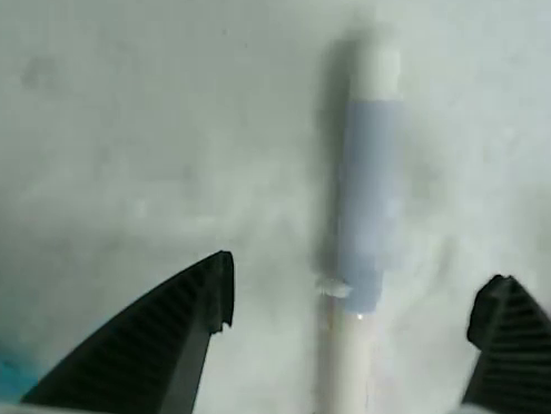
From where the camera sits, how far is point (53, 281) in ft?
0.575

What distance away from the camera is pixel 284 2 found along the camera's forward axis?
0.486 ft

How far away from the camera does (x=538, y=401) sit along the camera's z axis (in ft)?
0.285

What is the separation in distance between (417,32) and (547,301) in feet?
0.333

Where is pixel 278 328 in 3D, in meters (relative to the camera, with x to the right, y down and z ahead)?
(0.001, 0.044, 0.182)

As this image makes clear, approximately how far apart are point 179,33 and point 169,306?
8.5cm

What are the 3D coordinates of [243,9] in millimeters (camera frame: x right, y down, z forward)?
(-10, -59, 149)

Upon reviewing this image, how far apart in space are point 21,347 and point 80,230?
0.052 metres

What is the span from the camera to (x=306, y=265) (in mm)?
175

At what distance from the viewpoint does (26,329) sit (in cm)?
18.0

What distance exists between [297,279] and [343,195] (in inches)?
1.34

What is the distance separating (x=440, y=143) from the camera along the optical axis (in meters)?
0.162

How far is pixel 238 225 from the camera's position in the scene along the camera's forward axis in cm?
17.0

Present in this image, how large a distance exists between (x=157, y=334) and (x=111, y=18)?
0.325ft

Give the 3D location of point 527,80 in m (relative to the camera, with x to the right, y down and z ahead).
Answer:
(0.076, -0.038, 0.156)

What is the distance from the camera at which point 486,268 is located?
17.5 centimetres

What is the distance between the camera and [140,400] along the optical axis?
0.283 feet

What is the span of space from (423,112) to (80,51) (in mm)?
108
